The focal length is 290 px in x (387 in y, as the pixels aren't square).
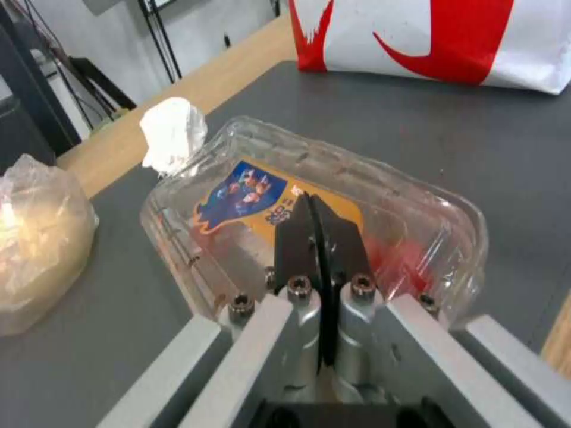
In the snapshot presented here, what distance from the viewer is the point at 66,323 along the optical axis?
0.682 feet

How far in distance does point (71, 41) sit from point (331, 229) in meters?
2.950

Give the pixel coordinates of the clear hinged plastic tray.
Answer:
(238,197)

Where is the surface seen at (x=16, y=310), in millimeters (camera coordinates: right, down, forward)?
(-190, 54, 204)

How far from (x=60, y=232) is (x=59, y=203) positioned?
0.072ft

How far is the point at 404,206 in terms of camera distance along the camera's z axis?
190 millimetres

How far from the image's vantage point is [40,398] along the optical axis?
173mm

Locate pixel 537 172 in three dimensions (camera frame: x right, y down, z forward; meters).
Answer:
(0.151, -0.017, 0.169)

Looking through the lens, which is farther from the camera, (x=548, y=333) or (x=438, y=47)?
(x=438, y=47)

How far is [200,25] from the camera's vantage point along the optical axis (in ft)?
9.869

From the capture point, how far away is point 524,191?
16.4 cm

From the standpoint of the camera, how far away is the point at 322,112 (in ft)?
1.001

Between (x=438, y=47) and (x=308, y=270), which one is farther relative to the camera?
(x=438, y=47)

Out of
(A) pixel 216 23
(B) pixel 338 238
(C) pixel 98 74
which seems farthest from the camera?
(A) pixel 216 23

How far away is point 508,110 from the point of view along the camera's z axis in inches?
8.31

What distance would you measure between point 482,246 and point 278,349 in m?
0.132

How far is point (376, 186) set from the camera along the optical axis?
0.689ft

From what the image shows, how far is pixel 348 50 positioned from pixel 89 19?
9.207 feet
